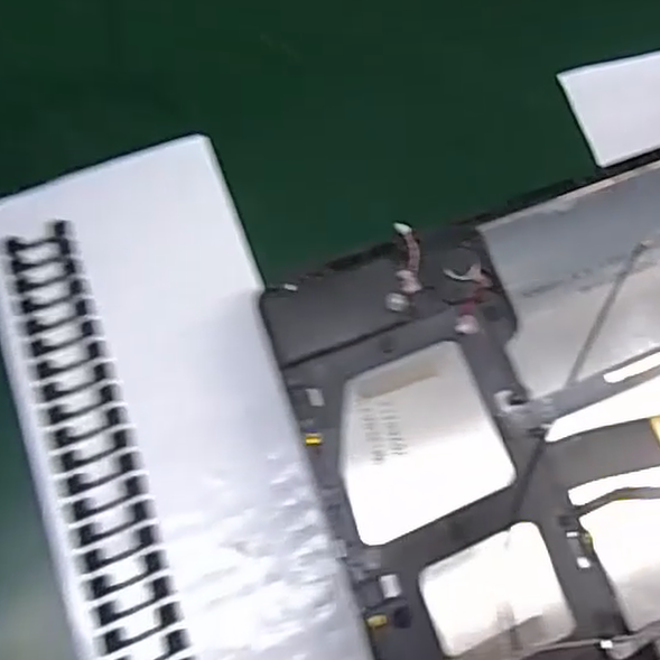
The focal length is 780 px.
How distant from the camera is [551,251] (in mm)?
224

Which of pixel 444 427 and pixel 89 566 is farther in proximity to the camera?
pixel 89 566

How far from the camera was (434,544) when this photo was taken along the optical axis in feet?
0.689

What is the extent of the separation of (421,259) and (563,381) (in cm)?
5.3

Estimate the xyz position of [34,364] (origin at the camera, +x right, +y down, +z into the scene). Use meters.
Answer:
(-0.085, 0.008, 0.253)

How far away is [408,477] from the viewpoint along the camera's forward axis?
0.704ft

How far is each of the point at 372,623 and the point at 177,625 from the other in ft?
0.190

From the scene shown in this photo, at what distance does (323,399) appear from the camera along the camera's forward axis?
0.724ft

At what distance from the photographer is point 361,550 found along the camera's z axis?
212 mm

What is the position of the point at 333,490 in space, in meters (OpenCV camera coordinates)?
(0.003, 0.041, 0.216)

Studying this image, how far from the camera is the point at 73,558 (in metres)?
0.239

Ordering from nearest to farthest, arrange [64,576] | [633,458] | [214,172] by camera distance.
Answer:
[633,458] < [64,576] < [214,172]

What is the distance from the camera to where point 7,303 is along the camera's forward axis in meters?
0.259

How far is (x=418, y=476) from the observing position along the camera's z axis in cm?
21.4

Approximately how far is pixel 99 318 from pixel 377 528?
0.108 meters

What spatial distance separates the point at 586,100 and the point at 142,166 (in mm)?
156

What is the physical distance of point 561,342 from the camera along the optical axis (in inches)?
8.58

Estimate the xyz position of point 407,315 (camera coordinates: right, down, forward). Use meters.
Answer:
(0.023, -0.004, 0.222)

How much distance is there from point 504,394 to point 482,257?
0.041m

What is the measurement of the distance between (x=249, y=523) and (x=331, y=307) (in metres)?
0.066

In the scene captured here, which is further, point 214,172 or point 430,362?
point 214,172

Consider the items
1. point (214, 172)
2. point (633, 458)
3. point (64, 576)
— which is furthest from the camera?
point (214, 172)

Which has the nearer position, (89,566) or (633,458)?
(633,458)
